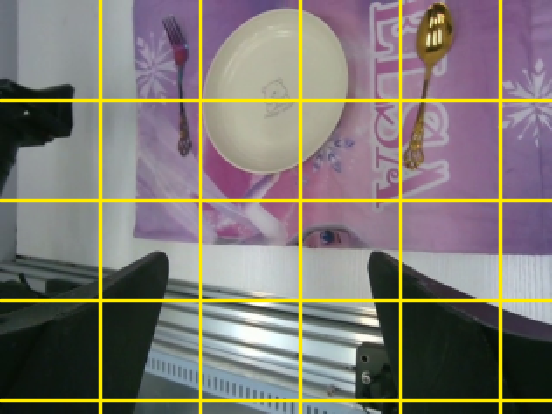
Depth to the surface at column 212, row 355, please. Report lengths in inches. 19.0 inches
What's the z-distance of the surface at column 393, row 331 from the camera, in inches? 4.7 inches
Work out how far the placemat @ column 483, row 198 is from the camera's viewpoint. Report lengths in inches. 13.0 inches
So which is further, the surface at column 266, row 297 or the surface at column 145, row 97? the surface at column 145, row 97
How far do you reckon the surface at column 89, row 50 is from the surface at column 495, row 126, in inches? 25.7 inches
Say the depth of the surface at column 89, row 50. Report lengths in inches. 23.9 inches
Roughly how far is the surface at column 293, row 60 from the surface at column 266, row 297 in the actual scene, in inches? 12.0 inches
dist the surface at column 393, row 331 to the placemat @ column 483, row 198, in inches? 10.6 inches
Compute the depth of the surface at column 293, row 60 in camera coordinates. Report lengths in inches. 16.5 inches
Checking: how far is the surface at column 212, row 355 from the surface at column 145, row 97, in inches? 16.2 inches
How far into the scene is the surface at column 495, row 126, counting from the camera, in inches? 12.7 inches
